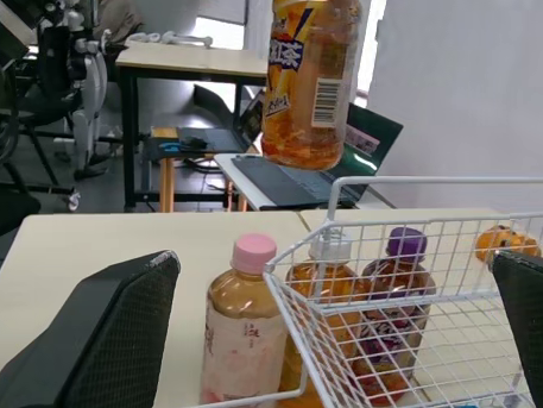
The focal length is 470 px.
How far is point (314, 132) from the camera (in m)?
0.29
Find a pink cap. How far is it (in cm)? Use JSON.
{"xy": [254, 249], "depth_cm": 32.2}
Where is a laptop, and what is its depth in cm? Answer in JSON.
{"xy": [283, 189], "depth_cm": 118.8}
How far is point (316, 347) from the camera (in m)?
0.21
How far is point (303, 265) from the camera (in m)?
0.35
